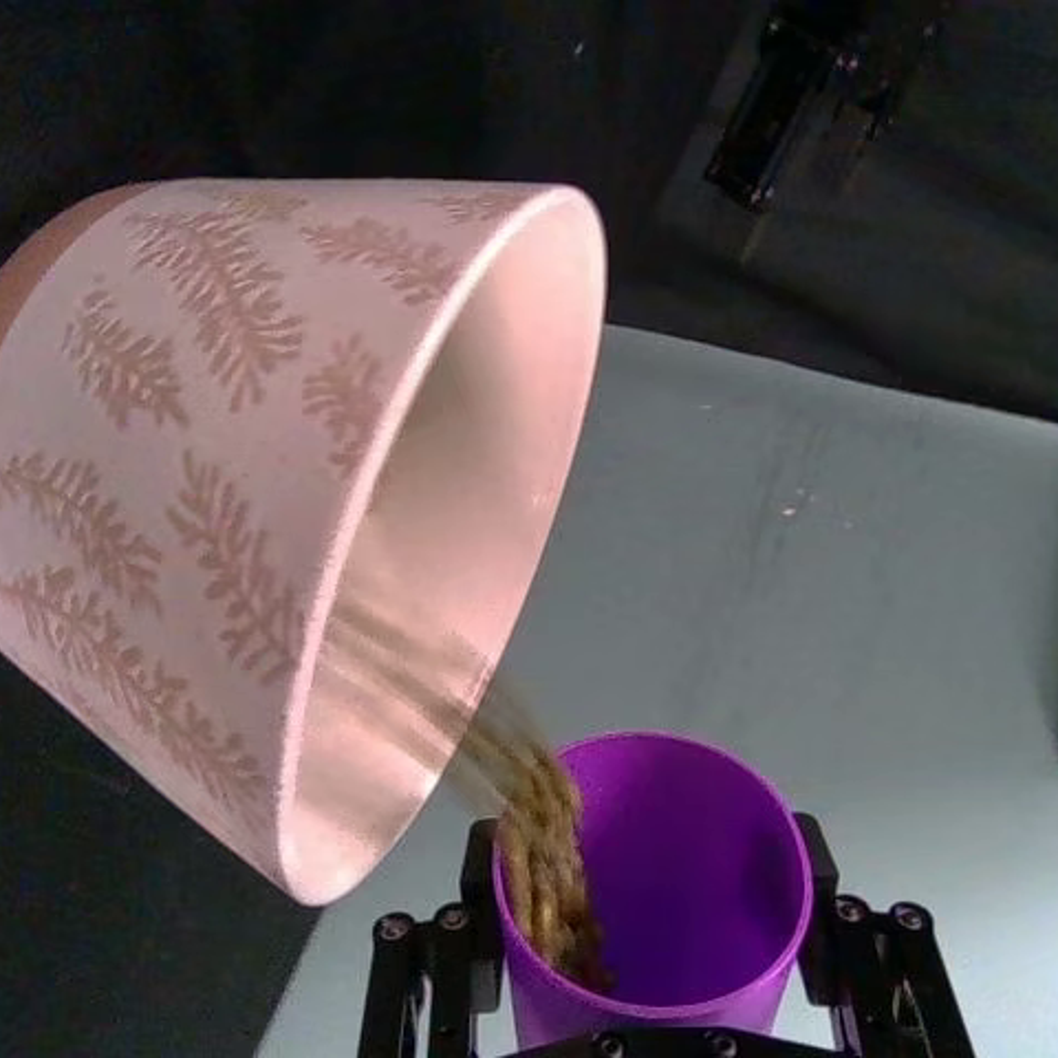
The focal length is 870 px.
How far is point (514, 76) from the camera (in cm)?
30.6
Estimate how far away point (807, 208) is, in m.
0.853
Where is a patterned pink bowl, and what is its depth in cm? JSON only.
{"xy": [212, 508], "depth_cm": 10.8}
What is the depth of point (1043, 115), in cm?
70.2
